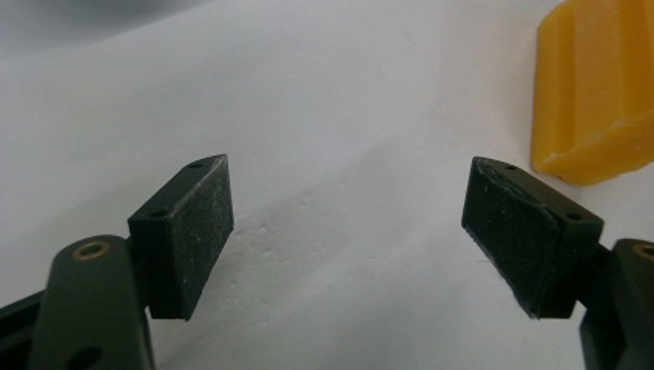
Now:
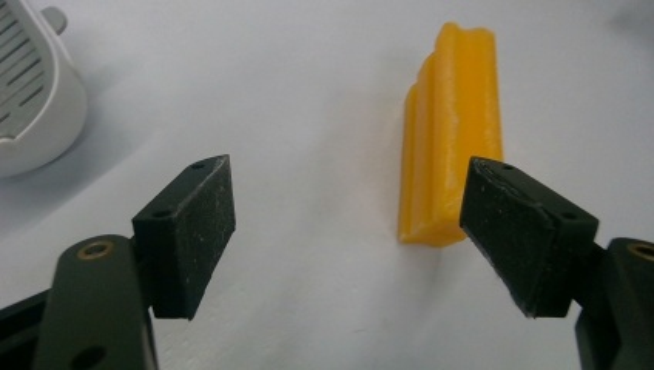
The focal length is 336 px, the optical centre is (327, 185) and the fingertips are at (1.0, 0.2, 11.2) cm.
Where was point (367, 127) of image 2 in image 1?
[495, 43]
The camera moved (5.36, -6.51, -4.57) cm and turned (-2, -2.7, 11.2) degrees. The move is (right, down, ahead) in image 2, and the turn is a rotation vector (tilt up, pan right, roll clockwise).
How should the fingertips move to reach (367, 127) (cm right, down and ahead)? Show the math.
Match in image 1: (495, 43)
Lens distortion: small
Without the rotation = (495, 43) rotated by (2, 2.7, -11.2) degrees = (485, -7)
Disparity in y = -7 - 127 = -134 px
Pixels from centre = -7 - 185 = -192 px
Depth = (focal length * move down - pixels from centre * move ahead) / disparity = (336 * (-6.51) - (-192) * (-4.57)) / (-134) = (-2187.36 - 877.44) / (-134) = -3064.8 / (-134) = 22.9 cm
Right of the camera = (x - centre x) * depth / focal length = (367 - 327) * 22.9 / 336 = 2.7 cm
Down from the camera = (y - centre y) * depth / focal length = (127 - 185) * 22.9 / 336 = -4.0 cm
From the fingertips = (right, down, depth) - fingertips = (2.7, -4.0, 22.9) - (1.0, 0.2, 11.2) = (1.7, -4.2, 11.7) cm
Would closing now pinch that exact spot? no
